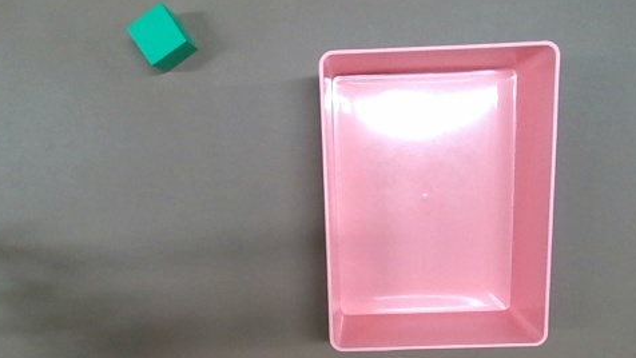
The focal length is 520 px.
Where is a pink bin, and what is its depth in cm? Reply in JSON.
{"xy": [440, 132], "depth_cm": 62.5}
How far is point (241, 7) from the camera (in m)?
0.605
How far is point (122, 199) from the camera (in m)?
0.656
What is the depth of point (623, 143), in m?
0.619
